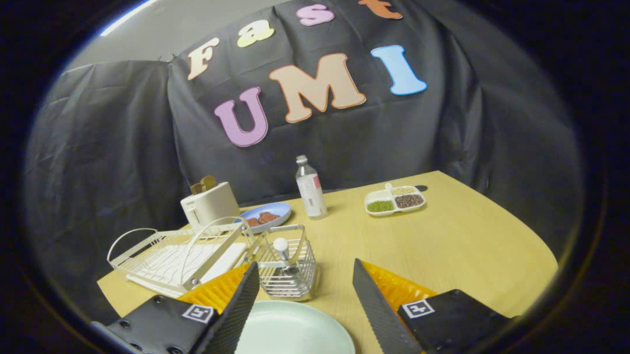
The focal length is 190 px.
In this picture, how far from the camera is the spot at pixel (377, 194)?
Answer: 20.8 in.
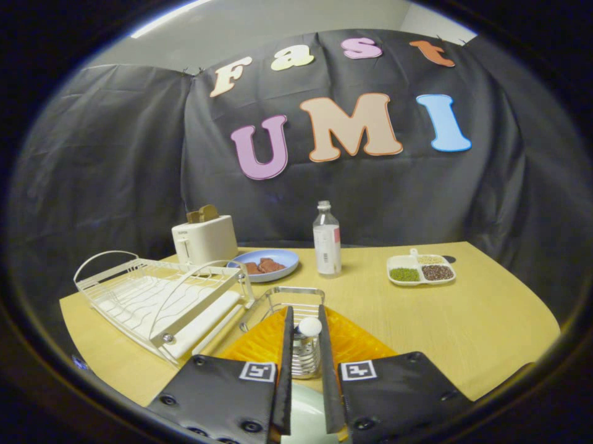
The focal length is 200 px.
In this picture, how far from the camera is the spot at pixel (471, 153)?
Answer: 18.9 in.
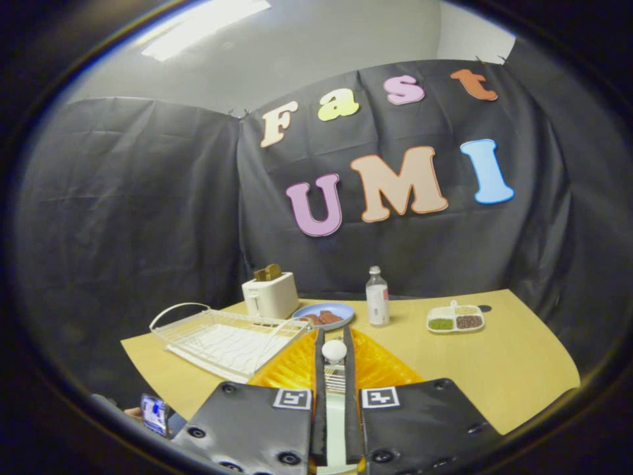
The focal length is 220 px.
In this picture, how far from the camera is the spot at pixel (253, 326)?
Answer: 25.1 in.
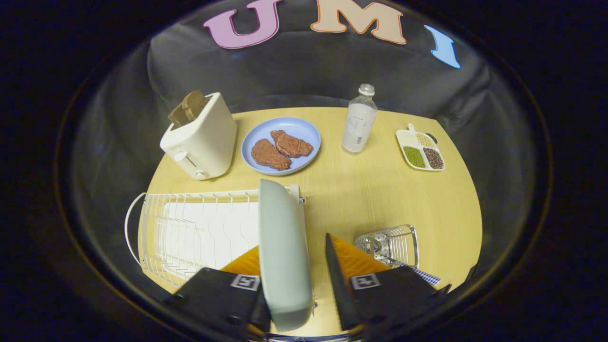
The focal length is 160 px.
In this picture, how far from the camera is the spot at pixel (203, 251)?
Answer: 9.8 in.
